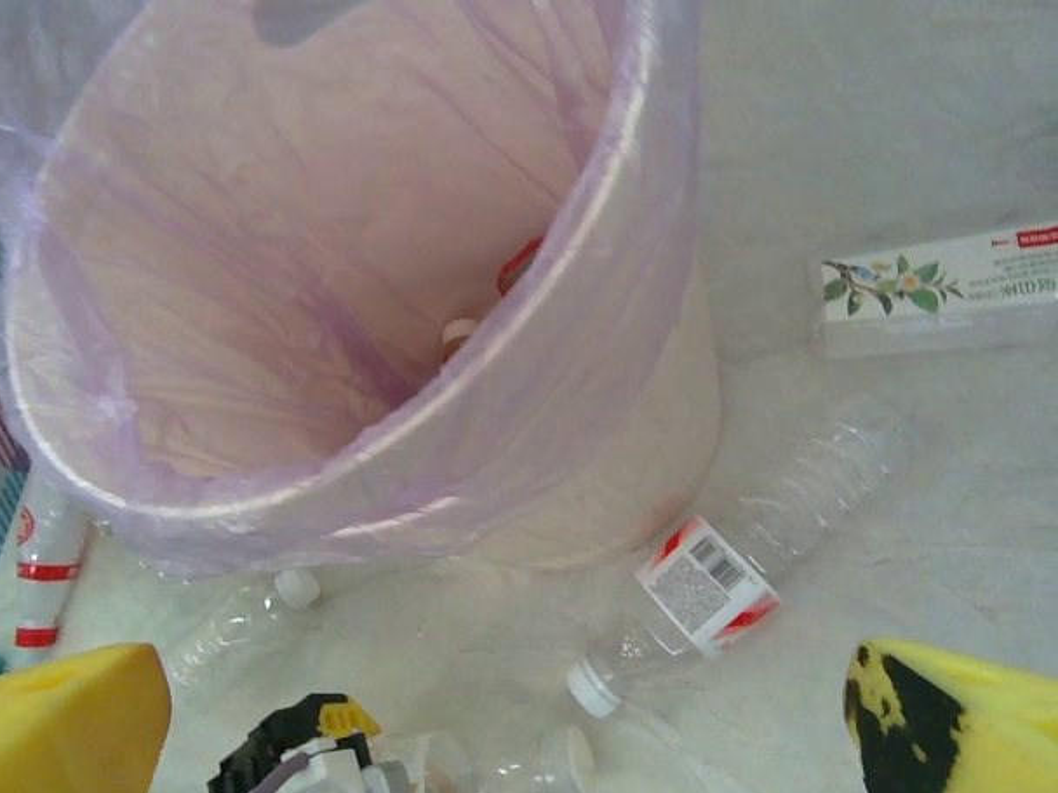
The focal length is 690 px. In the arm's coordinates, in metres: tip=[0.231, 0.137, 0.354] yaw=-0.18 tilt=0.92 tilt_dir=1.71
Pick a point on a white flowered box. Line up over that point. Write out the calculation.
White flowered box: at (937, 287)
Going straight down, the gripper lands at: (738, 694)
Error right in the image ~ 0.132 m
Error up in the image ~ 0.192 m
Image right, in the arm's axes = (cos(yaw), sin(yaw)) = (cos(-0.18), sin(-0.18)) = (0.984, -0.179)
Image up, in the arm's axes = (-sin(yaw), cos(yaw)) = (0.179, 0.984)
Move = error right * image right + error up * image up = 0.132 * (0.984, -0.179) + 0.192 * (0.179, 0.984) = (0.164, 0.165) m
Goal = tip + move = (0.231, 0.137) + (0.164, 0.165) = (0.395, 0.302) m
Distance to move = sqrt(0.164**2 + 0.165**2) = 0.233 m
Lined up already (within 0.02 m)? 0.233 >= 0.02, so no
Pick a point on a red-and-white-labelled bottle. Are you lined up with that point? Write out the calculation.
Red-and-white-labelled bottle: at (710, 583)
Going straight down, the gripper lands at: (738, 694)
Error right in the image ~ 0.000 m
Error up in the image ~ 0.053 m
Image right, in the arm's axes = (cos(yaw), sin(yaw)) = (cos(-0.18), sin(-0.18)) = (0.984, -0.179)
Image up, in the arm's axes = (-sin(yaw), cos(yaw)) = (0.179, 0.984)
Move = error right * image right + error up * image up = 0.000 * (0.984, -0.179) + 0.053 * (0.179, 0.984) = (0.009, 0.052) m
Goal = tip + move = (0.231, 0.137) + (0.009, 0.052) = (0.240, 0.189) m
Distance to move = sqrt(0.009**2 + 0.052**2) = 0.053 m
Lined up (within 0.02 m)? 0.053 >= 0.02, so no
